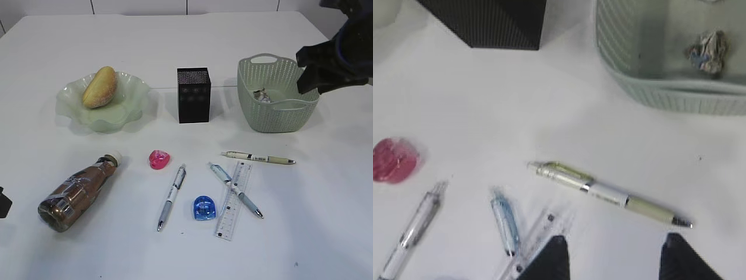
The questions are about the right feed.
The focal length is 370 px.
my fingertips and the crumpled paper at (709, 52): how far apart? Answer in mm. A rough figure will do.
Answer:
236 mm.
Is the white-green pen at (610, 194) positioned less than 460 mm from the arm's fingertips? True or false?
Answer:
True.
